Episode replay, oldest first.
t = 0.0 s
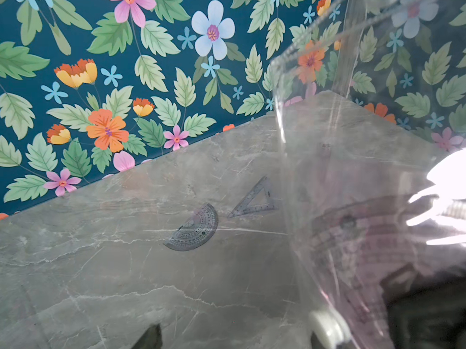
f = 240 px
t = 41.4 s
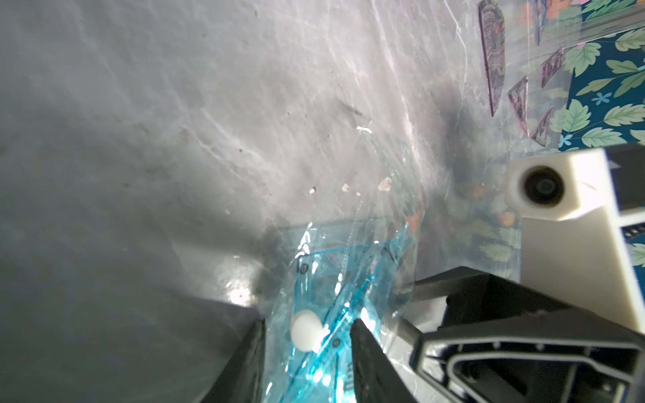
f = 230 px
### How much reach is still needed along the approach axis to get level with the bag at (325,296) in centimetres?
1.8cm

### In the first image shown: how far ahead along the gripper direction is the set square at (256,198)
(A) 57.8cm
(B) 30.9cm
B

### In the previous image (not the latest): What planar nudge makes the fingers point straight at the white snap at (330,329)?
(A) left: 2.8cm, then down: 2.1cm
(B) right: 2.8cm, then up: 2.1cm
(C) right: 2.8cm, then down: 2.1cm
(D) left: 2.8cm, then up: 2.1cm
B

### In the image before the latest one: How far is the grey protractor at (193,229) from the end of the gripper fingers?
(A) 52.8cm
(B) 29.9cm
B

